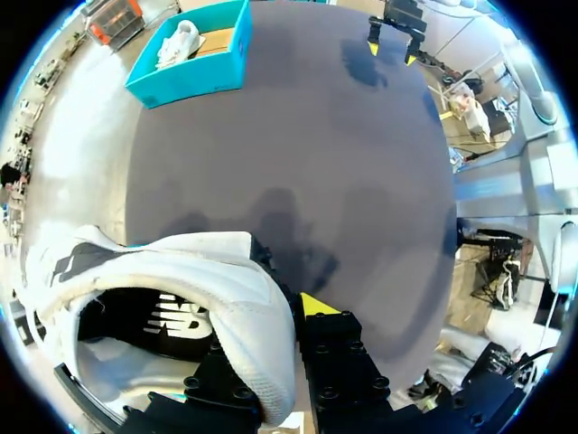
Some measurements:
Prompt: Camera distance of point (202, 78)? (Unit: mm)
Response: About 328 millimeters from the camera.

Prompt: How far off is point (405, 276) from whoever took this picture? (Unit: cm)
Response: 41.6 centimeters or so.

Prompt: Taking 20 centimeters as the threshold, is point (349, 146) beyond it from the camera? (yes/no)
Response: Yes

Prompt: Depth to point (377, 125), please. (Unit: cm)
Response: Point (377, 125) sits about 41.5 centimeters away.

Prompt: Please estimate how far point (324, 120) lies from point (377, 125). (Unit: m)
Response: Around 0.148 meters.

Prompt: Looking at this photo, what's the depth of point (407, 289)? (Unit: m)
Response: It's roughly 0.416 meters from the lens.

